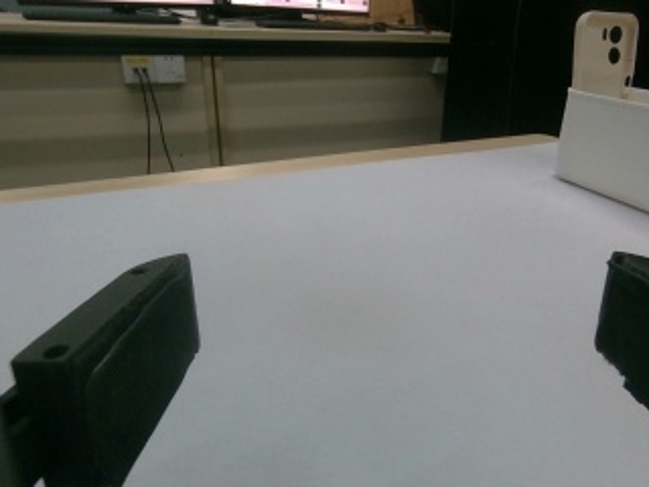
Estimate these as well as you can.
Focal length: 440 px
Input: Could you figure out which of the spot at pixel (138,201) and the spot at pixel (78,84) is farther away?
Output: The spot at pixel (78,84)
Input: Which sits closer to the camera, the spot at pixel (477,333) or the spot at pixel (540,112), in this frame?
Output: The spot at pixel (477,333)
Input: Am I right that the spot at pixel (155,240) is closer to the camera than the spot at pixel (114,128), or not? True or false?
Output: True
